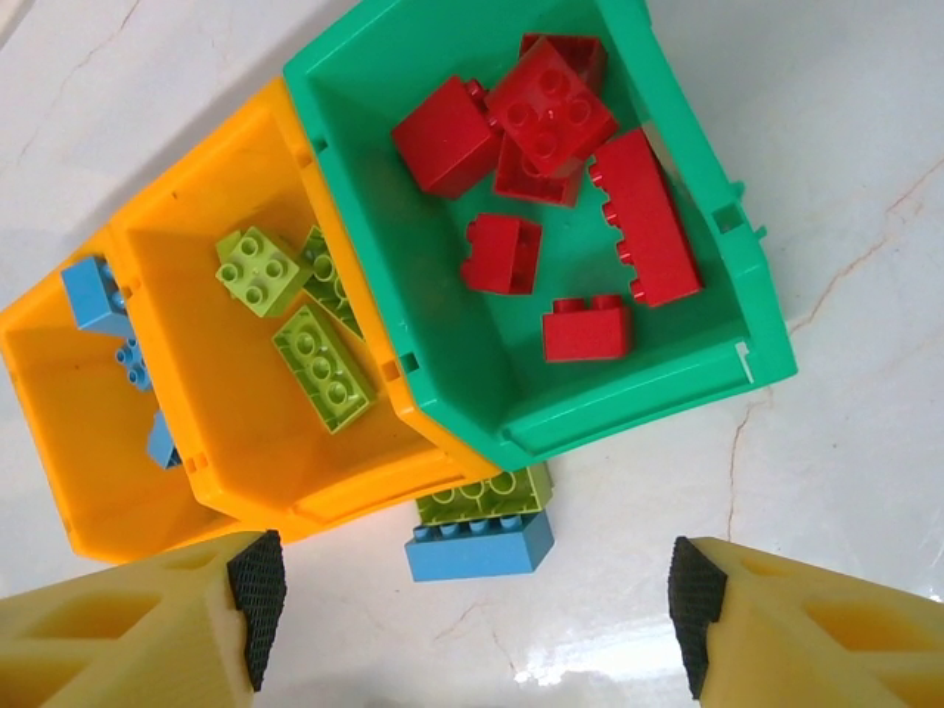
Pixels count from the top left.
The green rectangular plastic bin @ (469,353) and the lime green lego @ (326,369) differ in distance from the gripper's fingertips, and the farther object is the lime green lego.
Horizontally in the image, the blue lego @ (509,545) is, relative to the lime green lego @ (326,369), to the right.
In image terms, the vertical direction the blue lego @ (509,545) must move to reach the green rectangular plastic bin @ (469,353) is up.
